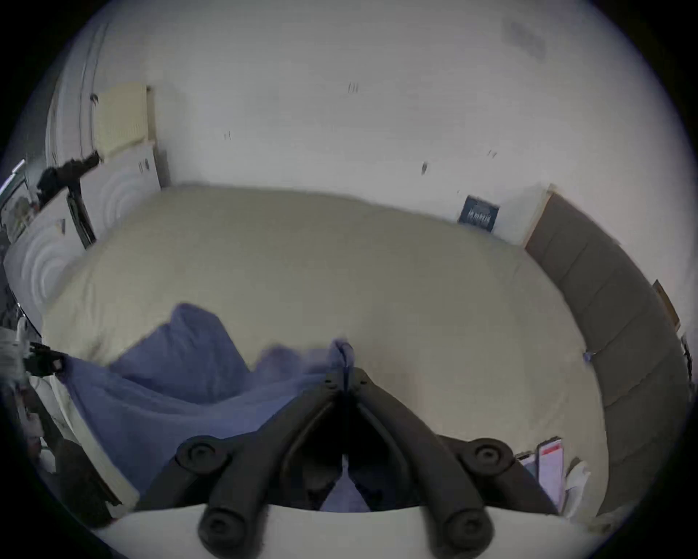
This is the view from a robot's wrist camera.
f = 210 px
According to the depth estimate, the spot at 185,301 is 378 millimeters from the camera.
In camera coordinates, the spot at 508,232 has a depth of 812 millimeters.
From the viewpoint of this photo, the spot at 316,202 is 861 millimeters away.
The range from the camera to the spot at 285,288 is 451 millimeters.
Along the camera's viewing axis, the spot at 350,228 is 700 millimeters out.
